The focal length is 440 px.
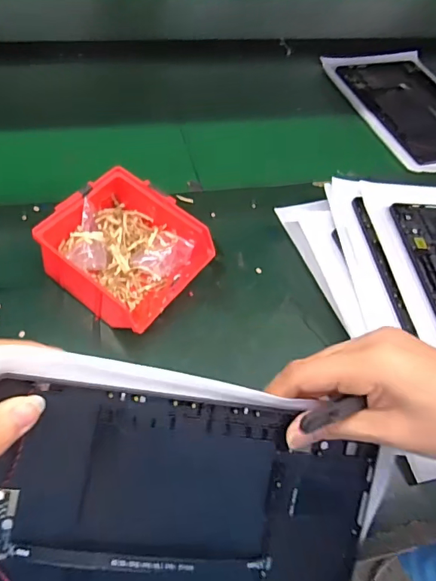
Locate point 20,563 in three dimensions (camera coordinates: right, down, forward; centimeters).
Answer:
(-10.4, 14.3, 22.2)

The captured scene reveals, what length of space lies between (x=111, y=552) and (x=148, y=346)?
19.2 centimetres

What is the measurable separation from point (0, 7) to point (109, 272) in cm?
84.7

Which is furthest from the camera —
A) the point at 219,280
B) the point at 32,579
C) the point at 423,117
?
the point at 423,117

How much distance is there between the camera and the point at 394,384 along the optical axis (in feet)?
0.81

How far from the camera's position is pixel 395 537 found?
0.40m

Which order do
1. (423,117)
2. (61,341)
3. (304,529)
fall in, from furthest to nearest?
(423,117) → (61,341) → (304,529)

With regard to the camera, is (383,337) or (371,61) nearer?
(383,337)

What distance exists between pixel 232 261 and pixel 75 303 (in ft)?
0.58

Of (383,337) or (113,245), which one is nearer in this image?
(383,337)

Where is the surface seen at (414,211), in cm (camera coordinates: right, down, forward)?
(21.2, -9.0, 53.7)

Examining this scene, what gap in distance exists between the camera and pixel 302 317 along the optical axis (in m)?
0.48

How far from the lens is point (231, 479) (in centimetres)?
27.0

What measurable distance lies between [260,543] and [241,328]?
0.21 m

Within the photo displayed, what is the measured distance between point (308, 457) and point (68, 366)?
0.16m

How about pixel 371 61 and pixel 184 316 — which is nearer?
pixel 184 316

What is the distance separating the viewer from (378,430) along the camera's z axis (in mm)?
260

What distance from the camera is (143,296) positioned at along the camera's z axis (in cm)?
43.9

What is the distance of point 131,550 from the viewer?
0.819 ft

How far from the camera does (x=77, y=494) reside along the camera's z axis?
23.4 cm

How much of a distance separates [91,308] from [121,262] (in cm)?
5.4

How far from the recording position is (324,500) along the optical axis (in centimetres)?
29.8

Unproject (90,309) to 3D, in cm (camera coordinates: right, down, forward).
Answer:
(-12.8, 1.8, 41.9)
